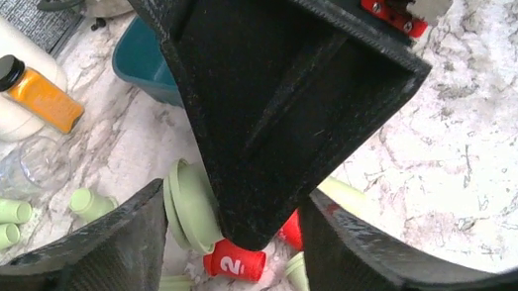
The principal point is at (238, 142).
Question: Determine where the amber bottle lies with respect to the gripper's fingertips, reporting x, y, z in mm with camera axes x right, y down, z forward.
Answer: [-229, -80, 281]

